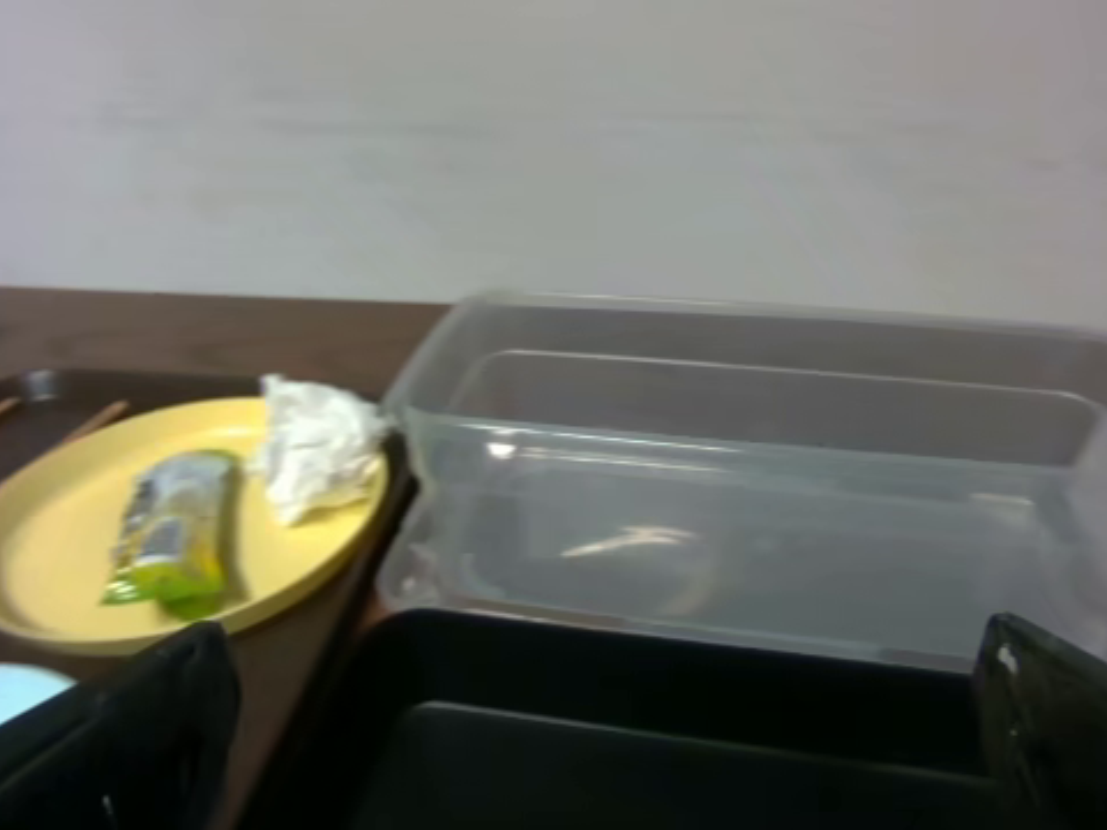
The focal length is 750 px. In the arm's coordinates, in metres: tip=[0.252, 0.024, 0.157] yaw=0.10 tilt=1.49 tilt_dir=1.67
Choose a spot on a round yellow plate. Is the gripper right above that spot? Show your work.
Round yellow plate: pixel (31, 556)
Going straight down, the gripper lands: below the image
Error right in the image ≈ -0.263 m
Error up in the image ≈ 0.201 m
Image right, in the arm's axes = (cos(yaw), sin(yaw)) = (cos(0.10), sin(0.10)) = (0.995, 0.100)
Image up, in the arm's axes = (-sin(yaw), cos(yaw)) = (-0.100, 0.995)
Move = error right · image right + error up · image up = -0.263 · (0.995, 0.100) + 0.201 · (-0.100, 0.995) = (-0.282, 0.174) m
Target = tip + move = (0.252, 0.024) + (-0.282, 0.174) = (-0.030, 0.198) m
Length of the move = √((-0.282)² + 0.174²) = 0.331 m
Lined up (within 0.02 m)? 0.331 ≥ 0.02, so no
